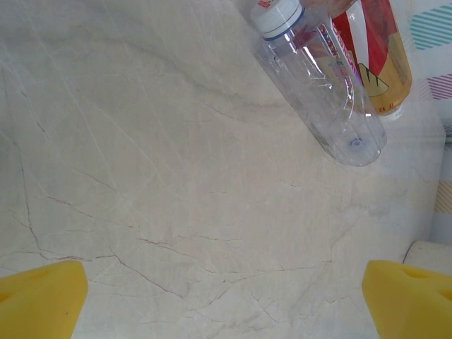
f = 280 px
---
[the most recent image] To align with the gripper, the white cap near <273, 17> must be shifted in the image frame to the left.
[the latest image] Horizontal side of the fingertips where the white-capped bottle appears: right
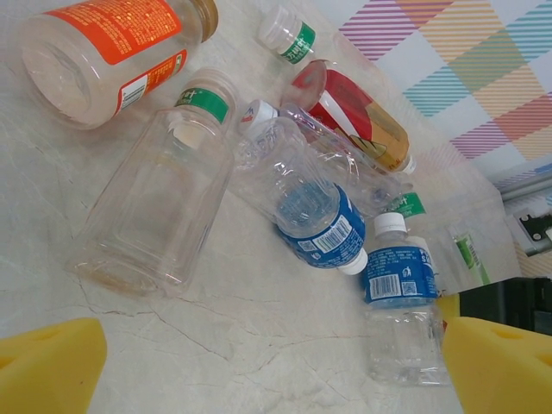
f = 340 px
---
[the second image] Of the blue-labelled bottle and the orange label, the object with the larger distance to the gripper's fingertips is the orange label.
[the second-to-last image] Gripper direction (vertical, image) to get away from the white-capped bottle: down.
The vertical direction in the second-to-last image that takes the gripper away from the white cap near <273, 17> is down.
